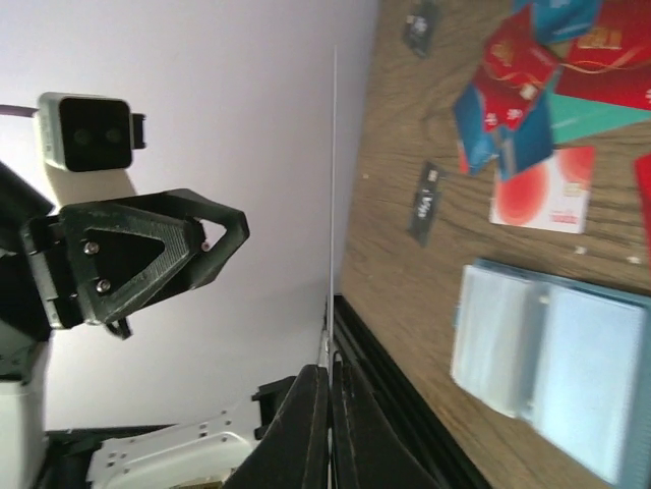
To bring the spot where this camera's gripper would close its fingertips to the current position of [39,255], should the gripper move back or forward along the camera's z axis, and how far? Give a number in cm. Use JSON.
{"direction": "forward", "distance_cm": 12.1}

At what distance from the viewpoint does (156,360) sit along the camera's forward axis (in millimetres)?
748

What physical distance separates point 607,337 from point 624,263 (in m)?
0.042

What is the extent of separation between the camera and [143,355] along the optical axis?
74.0 cm

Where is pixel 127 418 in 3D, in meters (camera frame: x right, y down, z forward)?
(-0.384, 0.340, 0.771)

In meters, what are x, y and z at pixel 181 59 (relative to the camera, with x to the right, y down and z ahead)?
(-0.223, -0.290, 0.619)

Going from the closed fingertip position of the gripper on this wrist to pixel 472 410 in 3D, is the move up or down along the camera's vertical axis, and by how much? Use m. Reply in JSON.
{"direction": "down", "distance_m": 0.106}

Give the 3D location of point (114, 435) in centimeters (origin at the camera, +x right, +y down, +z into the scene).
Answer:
(-24.3, 22.2, 45.6)

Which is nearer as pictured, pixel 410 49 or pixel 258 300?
pixel 410 49

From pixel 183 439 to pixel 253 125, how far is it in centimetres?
47.9

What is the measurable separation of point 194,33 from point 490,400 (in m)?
0.638

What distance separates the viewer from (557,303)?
245 millimetres

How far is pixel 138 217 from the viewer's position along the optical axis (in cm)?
19.4

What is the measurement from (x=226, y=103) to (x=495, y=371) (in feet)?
1.859

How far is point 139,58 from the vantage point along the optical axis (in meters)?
0.606

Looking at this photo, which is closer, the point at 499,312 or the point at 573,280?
the point at 573,280

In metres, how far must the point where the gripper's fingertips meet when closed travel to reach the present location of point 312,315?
0.704

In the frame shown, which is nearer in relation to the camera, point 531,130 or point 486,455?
point 531,130

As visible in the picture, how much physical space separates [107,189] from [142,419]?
2.269ft

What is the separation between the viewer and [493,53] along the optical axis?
0.332 meters

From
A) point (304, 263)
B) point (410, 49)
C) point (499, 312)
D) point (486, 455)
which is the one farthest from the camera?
point (304, 263)

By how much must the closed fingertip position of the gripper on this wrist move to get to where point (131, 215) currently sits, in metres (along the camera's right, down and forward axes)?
(-0.097, -0.049, 0.101)

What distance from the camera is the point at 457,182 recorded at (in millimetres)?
376

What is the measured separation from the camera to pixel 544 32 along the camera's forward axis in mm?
280

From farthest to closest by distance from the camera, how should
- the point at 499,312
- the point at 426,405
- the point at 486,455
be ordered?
the point at 426,405
the point at 486,455
the point at 499,312

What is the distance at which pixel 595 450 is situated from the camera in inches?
8.53

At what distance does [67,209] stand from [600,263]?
0.982 ft
